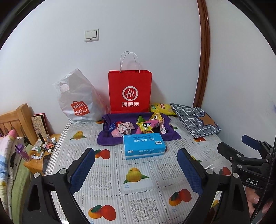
For point x=172, y=73 versus the light switch at x=91, y=35, closer to the camera is the light switch at x=91, y=35.
The distance from the camera to point x=134, y=37 is 49.9 centimetres.
Point x=55, y=152 is at a depth of 37.2 centimetres.
From point x=134, y=37 to point x=124, y=110 it is 46.2 centimetres.
In camera coordinates, point x=136, y=73 has a depth of 50.3 centimetres.
In this image, the depth of point x=75, y=172 is roughly 6.7 centimetres.
Point x=86, y=122 is at a depth of 57.5 centimetres.
